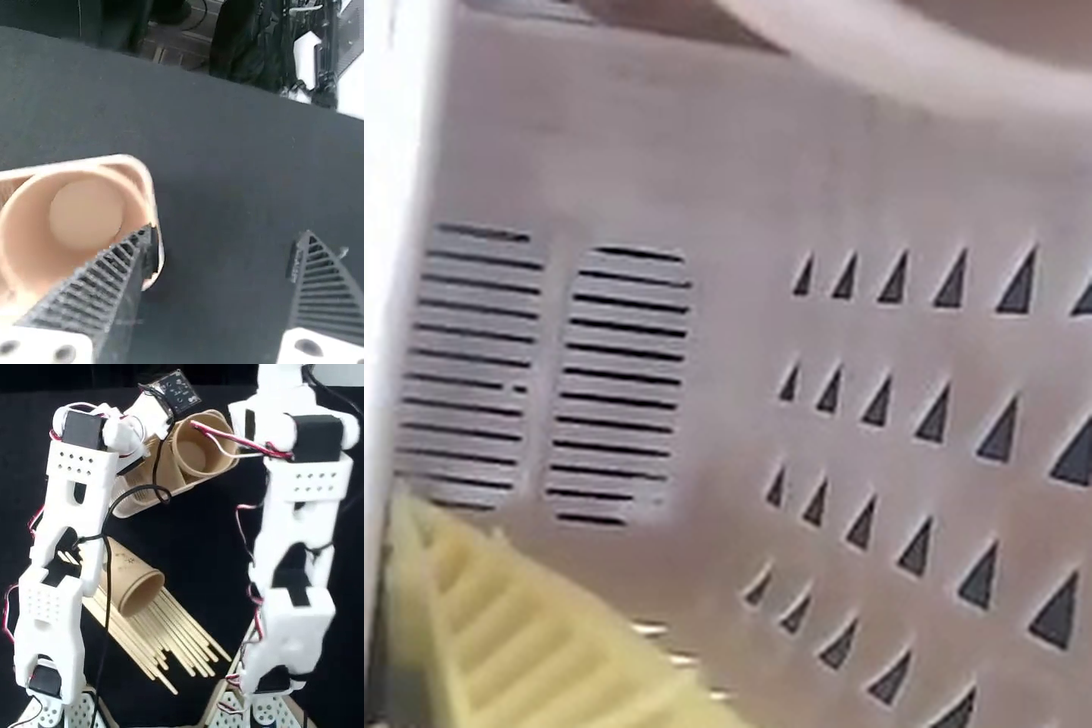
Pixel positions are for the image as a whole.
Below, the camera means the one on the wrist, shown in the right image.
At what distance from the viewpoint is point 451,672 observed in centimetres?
10.7

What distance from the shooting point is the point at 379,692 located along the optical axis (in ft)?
0.386

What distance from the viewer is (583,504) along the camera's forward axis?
26.0 cm

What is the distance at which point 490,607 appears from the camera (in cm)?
11.5

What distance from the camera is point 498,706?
10.4 cm

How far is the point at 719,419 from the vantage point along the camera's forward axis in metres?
0.260

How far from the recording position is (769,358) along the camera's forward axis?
259 mm
